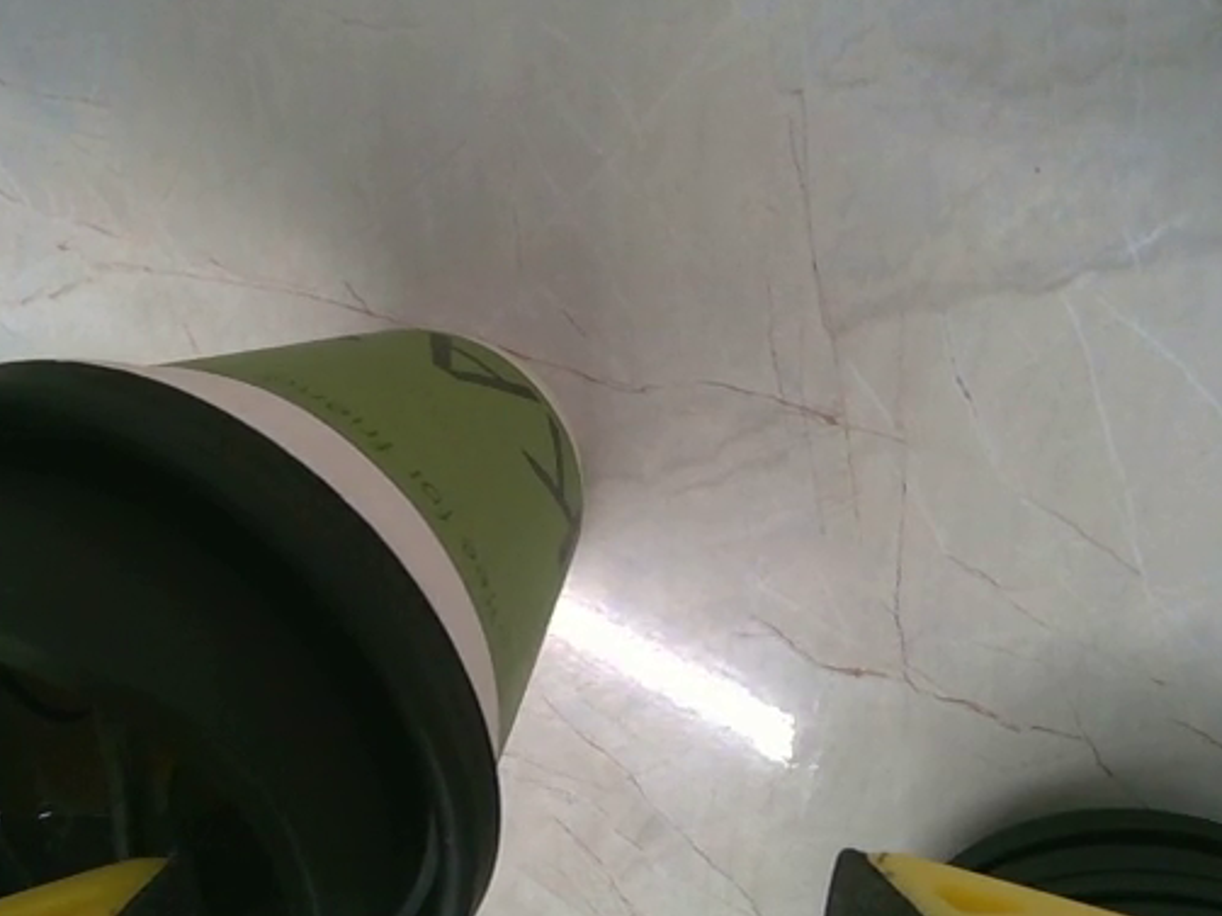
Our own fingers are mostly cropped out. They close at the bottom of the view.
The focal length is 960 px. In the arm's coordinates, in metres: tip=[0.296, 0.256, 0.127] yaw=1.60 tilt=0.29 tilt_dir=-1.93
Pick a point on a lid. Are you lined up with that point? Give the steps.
Lid: at (93, 666)
Spot straight below the gripper: (658, 527)
Offset right in the image ≈ -0.031 m
Offset up in the image ≈ 0.029 m (as if seen from straight overhead; perspective puts the point's pixel below the landing spot)
Image right, in the arm's axes = (cos(yaw), sin(yaw)) = (cos(1.60), sin(1.60)) = (-0.029, 1.000)
Image up, in the arm's axes = (-sin(yaw), cos(yaw)) = (-1.000, -0.029)
Move = offset right × image right + offset up × image up = -0.031 × (-0.029, 1.000) + 0.029 × (-1.000, -0.029) = (-0.028, -0.032) m
Target = tip + move = (0.296, 0.256) + (-0.028, -0.032) = (0.268, 0.224) m
Distance to move = √((-0.028)² + (-0.032)²) = 0.043 m
Lined up (within 0.02 m)? 0.043 ≥ 0.02, so no
